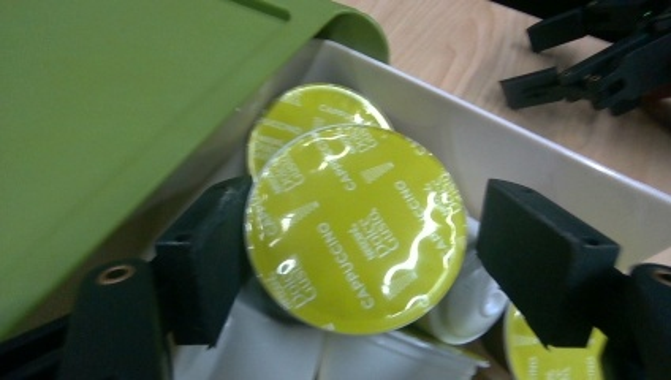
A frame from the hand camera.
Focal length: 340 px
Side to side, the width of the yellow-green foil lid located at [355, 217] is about 5.2 centimetres.
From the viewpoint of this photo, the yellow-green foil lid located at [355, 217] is 8.3 centimetres away.
